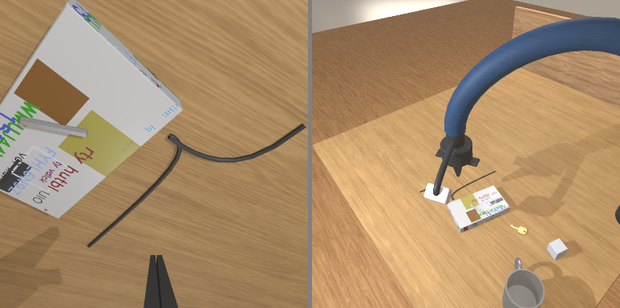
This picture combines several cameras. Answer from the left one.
Is the surface at [180, 1] further back in the scene than the surface at [176, 208]? (Y/N) -> N
Please tell me whether the box @ [75, 95] or the surface at [201, 283] is farther from the camera. -> surface at [201, 283]
Which is more close to camera, the surface at [150, 56] or the surface at [44, 261]? -> surface at [150, 56]
Which one is farther, camera-wise: the surface at [28, 39] or the surface at [150, 144]? -> surface at [150, 144]
Let me check the distance from the surface at [44, 261] to the box @ [75, 95]. Answer in inches. Leave out the unit. -> 9.4
Please determine how far apart the surface at [150, 56] and the surface at [180, 1] are. Answer in inches. Leave out the unit. -> 1.4
